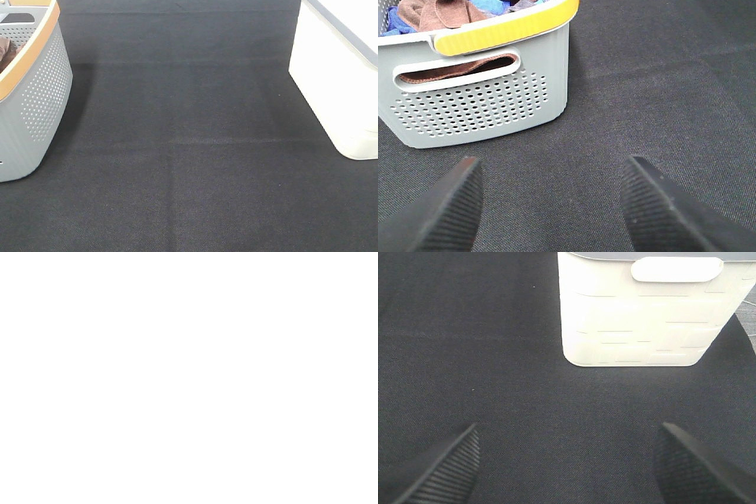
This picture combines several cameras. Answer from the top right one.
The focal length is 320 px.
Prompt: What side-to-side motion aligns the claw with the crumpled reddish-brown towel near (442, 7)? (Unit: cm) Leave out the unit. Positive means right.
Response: -13.9

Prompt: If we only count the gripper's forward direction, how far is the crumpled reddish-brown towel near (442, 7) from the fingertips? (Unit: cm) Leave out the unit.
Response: 34.2

